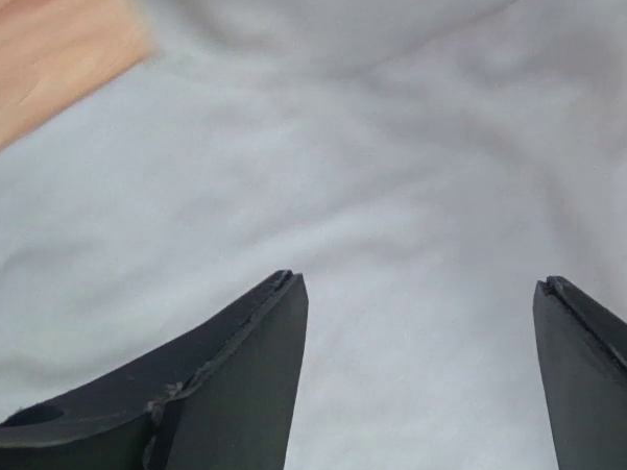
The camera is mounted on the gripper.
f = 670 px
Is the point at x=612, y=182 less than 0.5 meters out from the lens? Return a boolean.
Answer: True
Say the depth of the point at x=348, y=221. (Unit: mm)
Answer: 291 millimeters
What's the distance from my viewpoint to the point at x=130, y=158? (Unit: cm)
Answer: 32.8 centimeters
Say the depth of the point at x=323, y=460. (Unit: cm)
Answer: 35.9 centimeters
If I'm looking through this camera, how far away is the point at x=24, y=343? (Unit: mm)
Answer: 420 millimeters
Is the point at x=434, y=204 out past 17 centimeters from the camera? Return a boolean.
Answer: True
